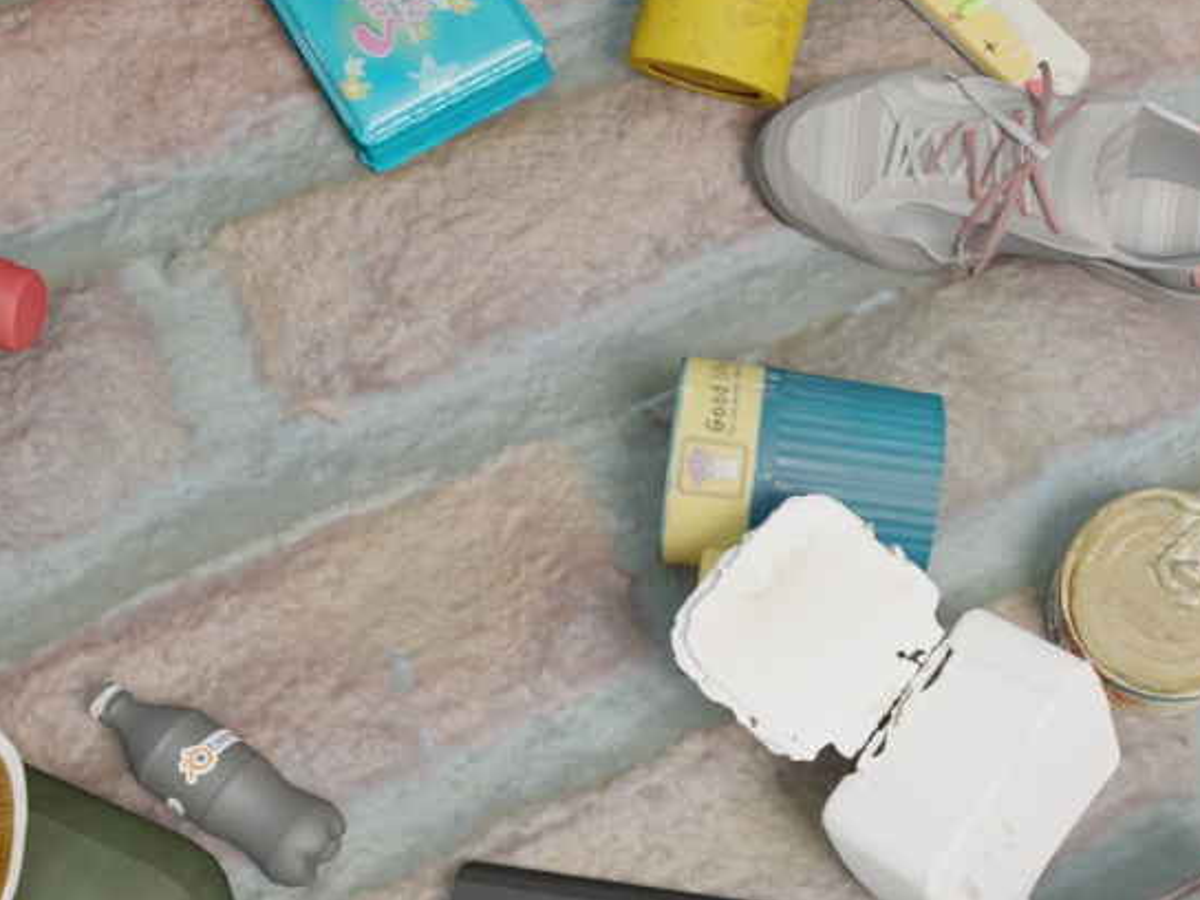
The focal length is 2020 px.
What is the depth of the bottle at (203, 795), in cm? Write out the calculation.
Opposite edges: (97, 694), (328, 863)
True size ≈ 11.0 cm
Size in the image = sqrt((328 - 97)^2 + (863 - 694)^2) = 286 px
Distance = focal length * true size / size in the image = 2020 * 11.0 / 286 = 77.7 cm
